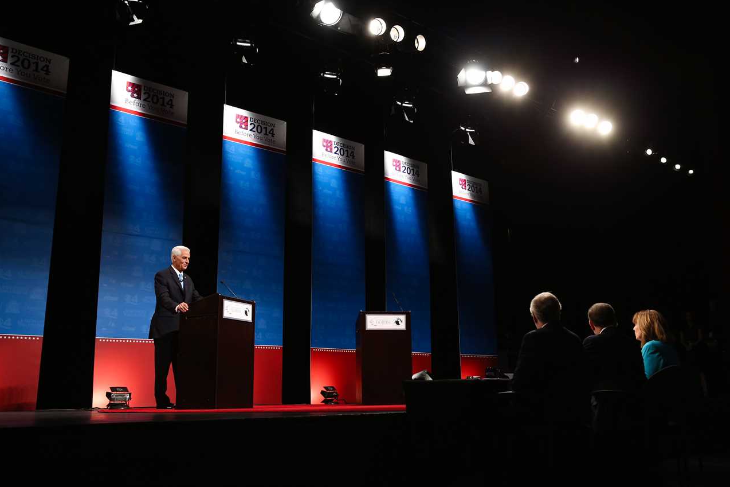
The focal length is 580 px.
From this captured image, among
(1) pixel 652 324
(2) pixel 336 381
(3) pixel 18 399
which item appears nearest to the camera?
(1) pixel 652 324

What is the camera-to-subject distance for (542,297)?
8.93 ft

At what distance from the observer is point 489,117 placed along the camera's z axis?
759cm

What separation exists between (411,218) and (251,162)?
94.9 inches

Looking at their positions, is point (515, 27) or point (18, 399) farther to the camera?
point (515, 27)

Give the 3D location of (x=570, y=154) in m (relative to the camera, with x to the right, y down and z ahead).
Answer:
(2.95, -1.28, 8.31)

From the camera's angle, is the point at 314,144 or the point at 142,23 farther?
the point at 314,144

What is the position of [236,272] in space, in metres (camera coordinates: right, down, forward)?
(-1.36, 0.30, 6.15)

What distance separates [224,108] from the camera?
20.8ft

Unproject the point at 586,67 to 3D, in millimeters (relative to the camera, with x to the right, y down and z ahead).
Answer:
(2401, -1901, 6297)

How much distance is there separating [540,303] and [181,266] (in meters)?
2.99

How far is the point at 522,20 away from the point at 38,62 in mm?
4433

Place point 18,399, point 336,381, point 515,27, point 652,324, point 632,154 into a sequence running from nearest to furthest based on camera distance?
point 652,324 → point 18,399 → point 515,27 → point 336,381 → point 632,154

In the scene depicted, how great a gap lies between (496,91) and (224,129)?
3061 mm

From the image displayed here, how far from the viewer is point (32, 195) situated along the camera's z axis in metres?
4.98

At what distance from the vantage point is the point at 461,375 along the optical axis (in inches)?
306

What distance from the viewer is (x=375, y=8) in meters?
5.48

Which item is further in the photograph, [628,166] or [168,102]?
[628,166]

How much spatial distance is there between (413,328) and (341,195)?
194 cm

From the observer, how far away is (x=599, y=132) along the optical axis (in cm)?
745

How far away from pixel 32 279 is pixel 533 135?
19.8ft

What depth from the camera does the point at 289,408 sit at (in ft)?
14.5

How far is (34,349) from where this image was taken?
189 inches
